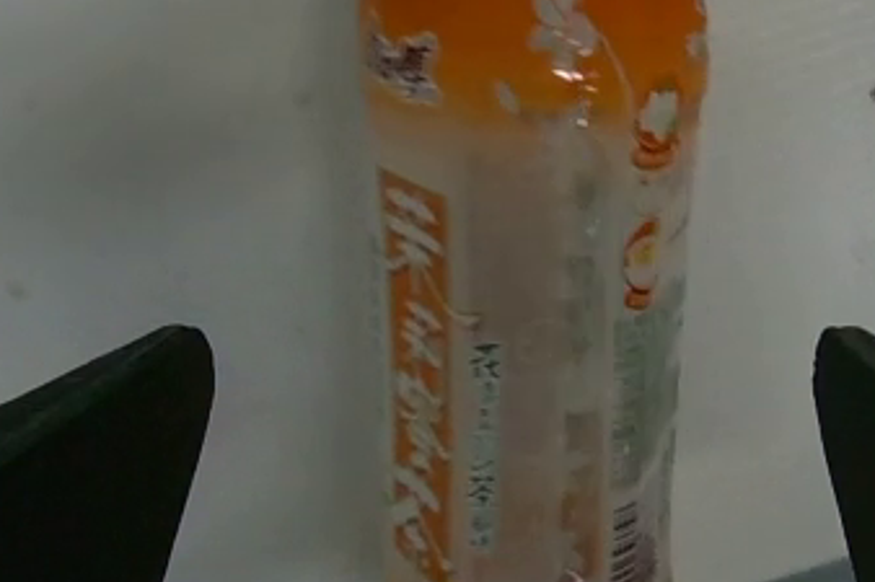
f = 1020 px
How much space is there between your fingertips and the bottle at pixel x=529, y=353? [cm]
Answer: ~3.8 centimeters
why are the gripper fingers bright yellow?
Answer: They're not, they're black.
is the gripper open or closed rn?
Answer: It's open, with the two jaws well apart.
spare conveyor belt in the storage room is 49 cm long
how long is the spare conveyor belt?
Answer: 49 cm
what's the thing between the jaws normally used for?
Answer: It's a bottle, normally used for holding a drink.
